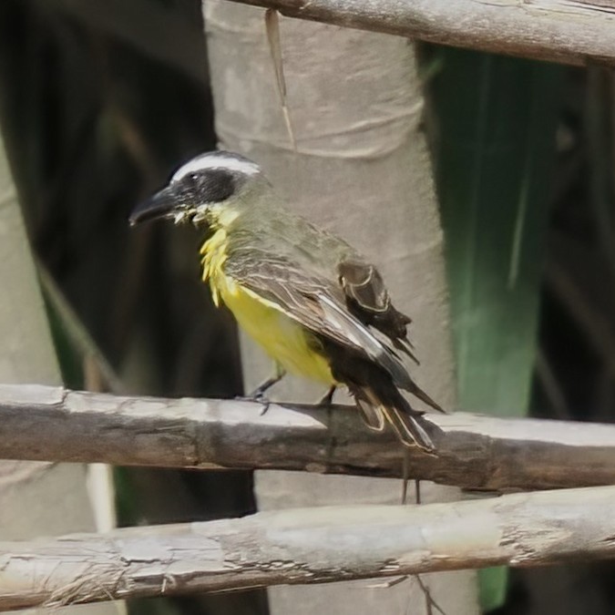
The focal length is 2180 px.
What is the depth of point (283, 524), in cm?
83.4
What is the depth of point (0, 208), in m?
1.077
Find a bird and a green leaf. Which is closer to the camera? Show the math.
Bird: at (295, 290), depth ~ 104.0 cm
Green leaf: at (494, 222), depth ~ 125.7 cm
Compare the depths: 104.0 < 125.7
Closer: bird
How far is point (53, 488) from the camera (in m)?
1.086
